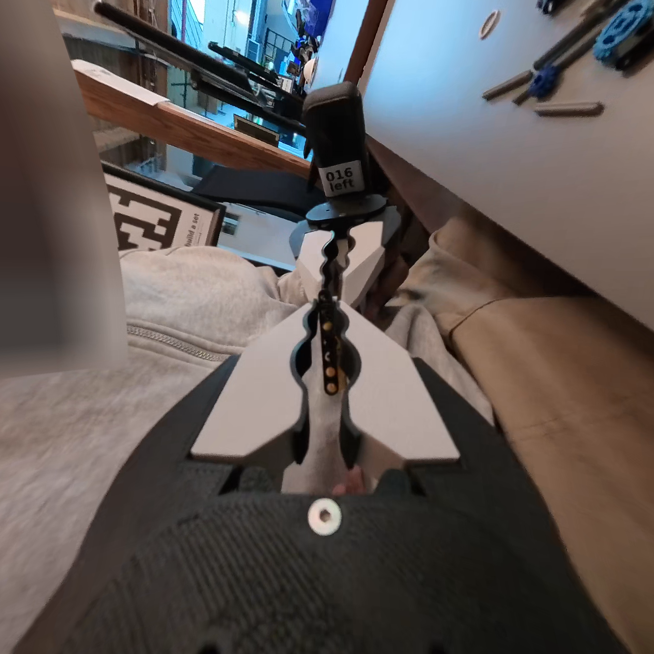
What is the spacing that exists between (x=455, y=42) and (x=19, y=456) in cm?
47.8

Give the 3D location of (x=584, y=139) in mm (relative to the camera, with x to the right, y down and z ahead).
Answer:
(126, -92, 134)

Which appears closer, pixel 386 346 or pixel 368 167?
pixel 386 346

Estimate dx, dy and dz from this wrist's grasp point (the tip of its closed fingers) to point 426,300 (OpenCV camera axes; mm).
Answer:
(92, -10, 103)

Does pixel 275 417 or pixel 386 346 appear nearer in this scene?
pixel 275 417

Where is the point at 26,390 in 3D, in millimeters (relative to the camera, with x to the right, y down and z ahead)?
(-212, 45, 193)

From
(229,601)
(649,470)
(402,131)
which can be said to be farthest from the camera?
(402,131)

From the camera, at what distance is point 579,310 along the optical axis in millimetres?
156

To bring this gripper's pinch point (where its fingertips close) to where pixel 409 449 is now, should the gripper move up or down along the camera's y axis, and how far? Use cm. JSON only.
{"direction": "down", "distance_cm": 4.4}

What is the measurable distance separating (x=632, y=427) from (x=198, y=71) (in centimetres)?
96.6

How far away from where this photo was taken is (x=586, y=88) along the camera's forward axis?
0.14 metres

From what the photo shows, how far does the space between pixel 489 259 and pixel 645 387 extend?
0.15 meters

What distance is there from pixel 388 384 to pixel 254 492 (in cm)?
4.6

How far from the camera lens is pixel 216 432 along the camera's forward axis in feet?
0.23

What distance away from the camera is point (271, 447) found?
0.07 m

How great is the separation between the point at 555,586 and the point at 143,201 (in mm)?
767

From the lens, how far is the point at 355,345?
0.10 metres

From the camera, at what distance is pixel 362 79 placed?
1.875ft

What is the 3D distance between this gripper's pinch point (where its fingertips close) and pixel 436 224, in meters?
0.47

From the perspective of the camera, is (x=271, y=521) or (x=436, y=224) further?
(x=436, y=224)

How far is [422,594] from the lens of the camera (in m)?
0.04

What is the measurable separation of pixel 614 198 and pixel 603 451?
11.5 cm

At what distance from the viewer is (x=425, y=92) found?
0.979ft

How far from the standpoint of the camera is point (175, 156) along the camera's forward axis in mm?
4793

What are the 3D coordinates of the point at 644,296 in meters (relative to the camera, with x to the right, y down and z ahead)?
(0.119, -0.011, 0.103)

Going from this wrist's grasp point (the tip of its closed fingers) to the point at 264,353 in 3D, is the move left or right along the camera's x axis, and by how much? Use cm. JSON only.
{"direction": "left", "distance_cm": 2.2}

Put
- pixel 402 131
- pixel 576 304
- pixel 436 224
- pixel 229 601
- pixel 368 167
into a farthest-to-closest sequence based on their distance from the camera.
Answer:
pixel 436 224
pixel 402 131
pixel 368 167
pixel 576 304
pixel 229 601
